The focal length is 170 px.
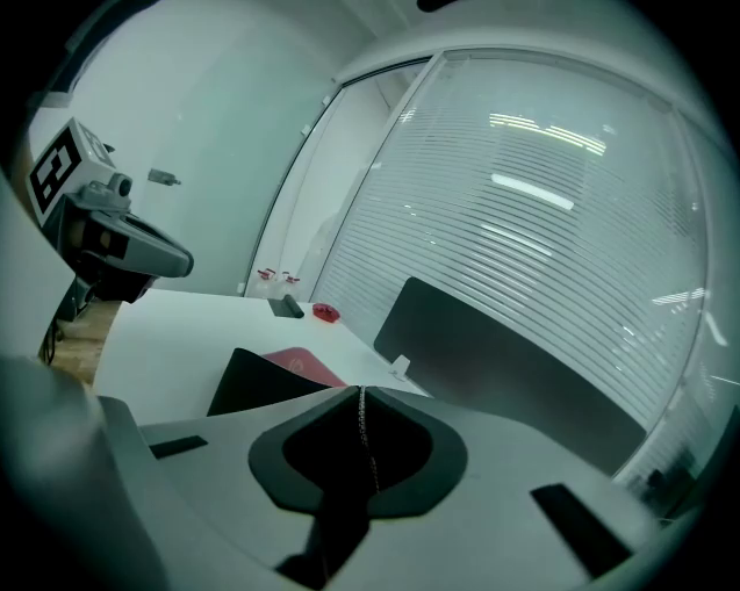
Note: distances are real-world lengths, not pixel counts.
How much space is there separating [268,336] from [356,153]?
83.09 inches

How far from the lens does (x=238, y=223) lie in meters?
1.103

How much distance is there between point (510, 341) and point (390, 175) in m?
0.642

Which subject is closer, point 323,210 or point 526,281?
point 526,281

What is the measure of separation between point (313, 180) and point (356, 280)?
1515mm

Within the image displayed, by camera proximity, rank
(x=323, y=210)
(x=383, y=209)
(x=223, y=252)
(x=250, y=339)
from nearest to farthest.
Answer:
(x=250, y=339)
(x=383, y=209)
(x=223, y=252)
(x=323, y=210)

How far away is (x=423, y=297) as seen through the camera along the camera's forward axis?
43.7 centimetres

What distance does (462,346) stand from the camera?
1.213 ft

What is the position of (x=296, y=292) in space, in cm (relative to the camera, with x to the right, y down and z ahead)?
(-79.1, -4.0, 181.8)

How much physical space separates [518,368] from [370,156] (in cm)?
86.9

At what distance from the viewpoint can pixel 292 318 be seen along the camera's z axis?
1.555 ft

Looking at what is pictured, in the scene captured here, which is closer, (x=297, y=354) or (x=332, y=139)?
(x=297, y=354)

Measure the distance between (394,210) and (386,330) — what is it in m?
0.392

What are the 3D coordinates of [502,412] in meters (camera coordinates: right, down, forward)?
(0.299, 0.261, 0.296)

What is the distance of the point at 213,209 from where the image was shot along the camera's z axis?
0.927 m

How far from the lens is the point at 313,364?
13.54 inches

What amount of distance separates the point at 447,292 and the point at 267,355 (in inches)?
17.38

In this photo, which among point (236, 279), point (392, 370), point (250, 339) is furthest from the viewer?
point (236, 279)

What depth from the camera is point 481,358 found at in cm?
34.3

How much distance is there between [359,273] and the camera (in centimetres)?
61.4

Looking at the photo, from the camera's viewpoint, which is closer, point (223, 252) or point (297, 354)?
point (297, 354)

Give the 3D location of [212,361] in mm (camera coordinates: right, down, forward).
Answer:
(-260, 108, 219)

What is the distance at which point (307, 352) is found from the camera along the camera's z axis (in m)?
0.368
